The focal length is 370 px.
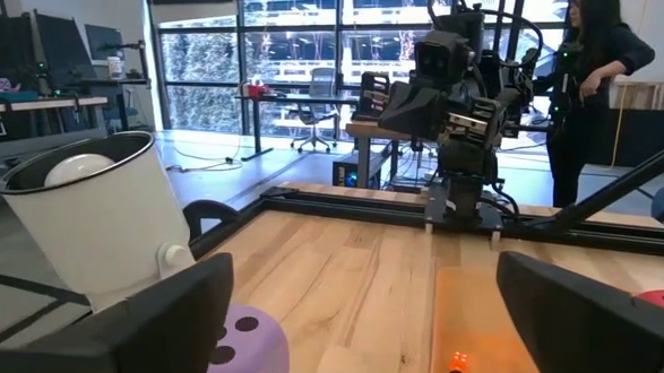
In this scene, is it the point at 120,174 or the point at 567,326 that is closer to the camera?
the point at 567,326

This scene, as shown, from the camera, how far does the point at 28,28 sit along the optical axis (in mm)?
3139

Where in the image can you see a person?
[589, 85]

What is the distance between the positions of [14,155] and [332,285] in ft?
11.471

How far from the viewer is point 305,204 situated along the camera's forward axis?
2.268ft

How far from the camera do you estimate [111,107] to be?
396.4 centimetres

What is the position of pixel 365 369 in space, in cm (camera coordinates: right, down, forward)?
(3.1, 16.5, 32.6)

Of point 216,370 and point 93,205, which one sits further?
point 93,205

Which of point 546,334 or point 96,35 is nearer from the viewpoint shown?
point 546,334

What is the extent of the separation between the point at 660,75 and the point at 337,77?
10.745ft

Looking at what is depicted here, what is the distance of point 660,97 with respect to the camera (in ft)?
11.447

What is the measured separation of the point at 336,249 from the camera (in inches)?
21.86

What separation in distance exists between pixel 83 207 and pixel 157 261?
0.069 m

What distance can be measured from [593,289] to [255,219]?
24.35 inches

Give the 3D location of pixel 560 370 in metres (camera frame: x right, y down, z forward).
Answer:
(0.052, 0.041, 0.080)

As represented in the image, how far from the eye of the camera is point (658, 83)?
11.436 feet

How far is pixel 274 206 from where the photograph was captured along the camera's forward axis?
2.329ft

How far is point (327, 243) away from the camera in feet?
1.878
